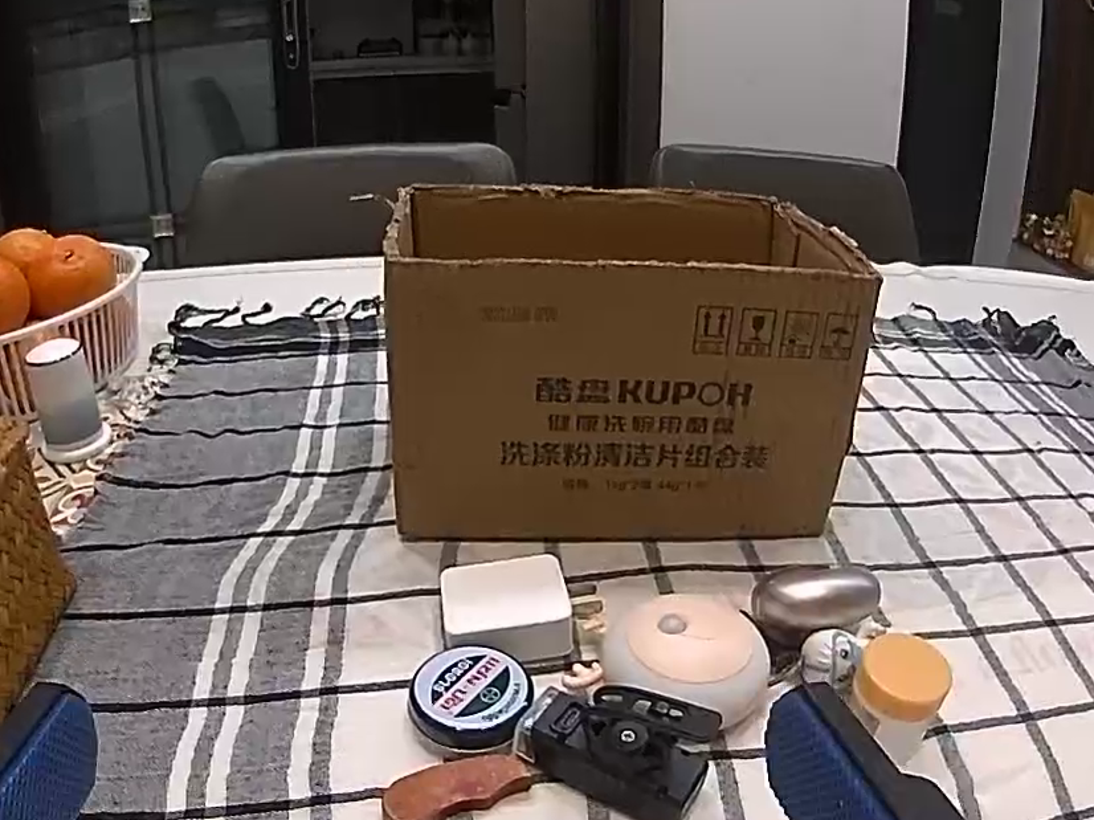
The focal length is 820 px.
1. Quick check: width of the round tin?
5 centimetres
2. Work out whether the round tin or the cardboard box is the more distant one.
The cardboard box
